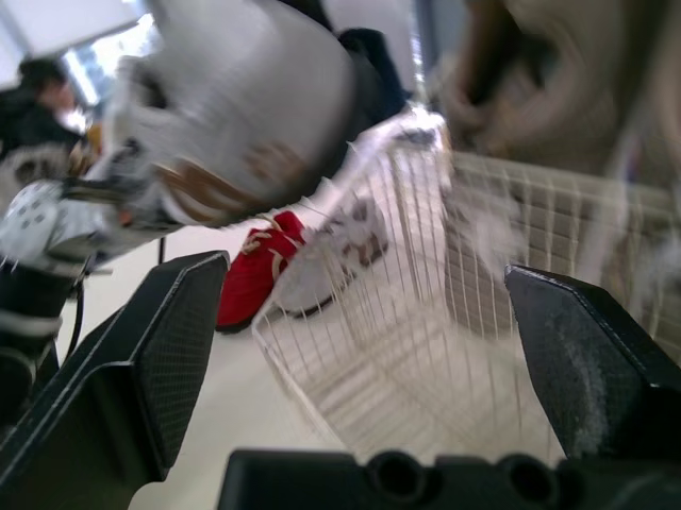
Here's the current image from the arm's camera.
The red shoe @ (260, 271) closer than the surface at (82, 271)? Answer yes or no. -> No
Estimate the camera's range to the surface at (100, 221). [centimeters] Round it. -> 26 cm
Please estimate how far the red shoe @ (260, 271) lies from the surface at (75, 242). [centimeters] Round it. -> 21 cm
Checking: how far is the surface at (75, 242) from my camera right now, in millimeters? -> 275 mm
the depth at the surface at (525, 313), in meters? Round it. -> 0.09 m
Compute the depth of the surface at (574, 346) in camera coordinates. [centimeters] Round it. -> 7 cm
